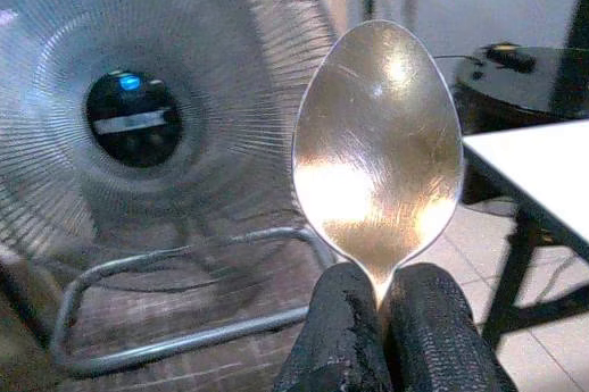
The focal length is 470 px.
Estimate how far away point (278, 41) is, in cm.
49.0
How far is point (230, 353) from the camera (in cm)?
58.4
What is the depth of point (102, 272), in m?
0.70
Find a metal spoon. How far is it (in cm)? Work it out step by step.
Position in the image: (376, 149)
Endpoints: (315, 74), (445, 226)
Apparent size = sqrt((445 - 315)**2 + (226 - 74)**2) = 200 px
Real size ~ 4.8 cm
Distance = focal length * real size / apparent size = 470 * 4.8 / 200 = 11.3 cm
